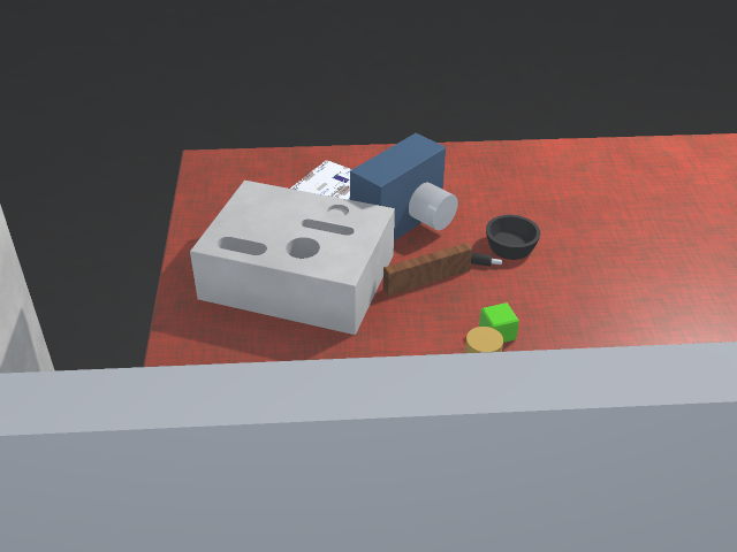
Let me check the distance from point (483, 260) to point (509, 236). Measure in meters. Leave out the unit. 0.056
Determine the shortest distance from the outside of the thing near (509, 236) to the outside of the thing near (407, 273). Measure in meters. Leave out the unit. 0.032
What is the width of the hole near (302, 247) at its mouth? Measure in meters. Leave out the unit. 0.032
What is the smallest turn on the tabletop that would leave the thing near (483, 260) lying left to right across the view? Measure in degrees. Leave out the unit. 13
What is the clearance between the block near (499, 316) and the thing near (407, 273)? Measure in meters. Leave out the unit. 0.076
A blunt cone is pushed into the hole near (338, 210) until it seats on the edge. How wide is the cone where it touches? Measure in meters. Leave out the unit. 0.021
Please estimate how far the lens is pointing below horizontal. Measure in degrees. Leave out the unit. 40
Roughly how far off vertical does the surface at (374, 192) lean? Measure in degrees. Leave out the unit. 0
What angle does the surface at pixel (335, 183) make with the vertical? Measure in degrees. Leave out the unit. 90
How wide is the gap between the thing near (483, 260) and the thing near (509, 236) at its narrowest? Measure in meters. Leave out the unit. 0.009
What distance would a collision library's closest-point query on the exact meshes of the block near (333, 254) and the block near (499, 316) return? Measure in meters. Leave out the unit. 0.108
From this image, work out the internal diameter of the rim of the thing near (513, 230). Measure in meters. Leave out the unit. 0.049
